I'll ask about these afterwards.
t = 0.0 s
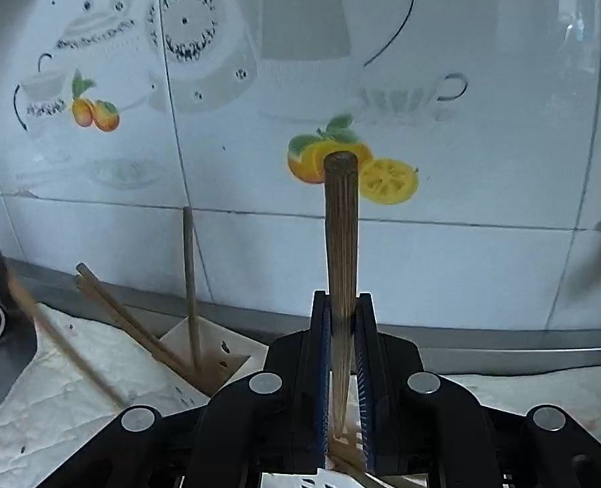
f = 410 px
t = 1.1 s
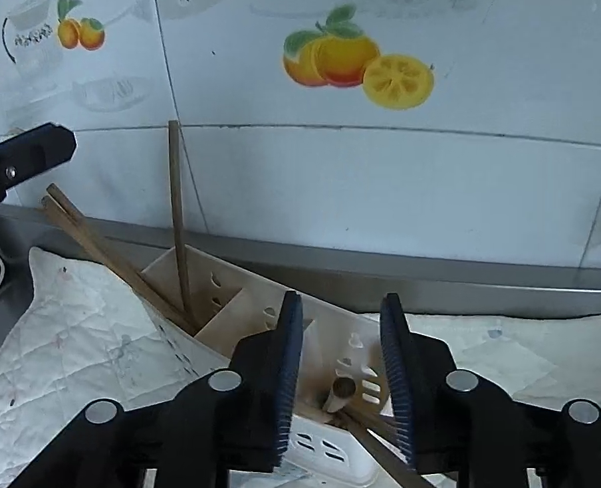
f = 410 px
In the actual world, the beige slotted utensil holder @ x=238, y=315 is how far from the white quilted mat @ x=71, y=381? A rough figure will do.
248 mm
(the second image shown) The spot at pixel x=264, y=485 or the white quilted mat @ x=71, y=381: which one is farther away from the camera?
the white quilted mat @ x=71, y=381
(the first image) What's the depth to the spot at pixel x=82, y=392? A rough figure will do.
445 mm
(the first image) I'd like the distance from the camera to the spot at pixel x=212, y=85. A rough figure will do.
295 mm
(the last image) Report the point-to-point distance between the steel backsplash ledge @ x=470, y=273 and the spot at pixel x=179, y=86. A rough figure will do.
271 mm
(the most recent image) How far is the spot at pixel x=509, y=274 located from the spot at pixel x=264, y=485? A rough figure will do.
258 mm
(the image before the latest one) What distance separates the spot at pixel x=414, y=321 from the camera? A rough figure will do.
360 mm
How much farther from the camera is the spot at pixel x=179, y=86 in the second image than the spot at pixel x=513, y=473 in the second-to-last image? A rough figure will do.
226 mm
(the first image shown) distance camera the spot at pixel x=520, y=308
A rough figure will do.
323 mm
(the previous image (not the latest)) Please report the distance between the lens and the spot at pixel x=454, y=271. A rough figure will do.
322 mm
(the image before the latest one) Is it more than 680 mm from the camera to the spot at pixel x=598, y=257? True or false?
false
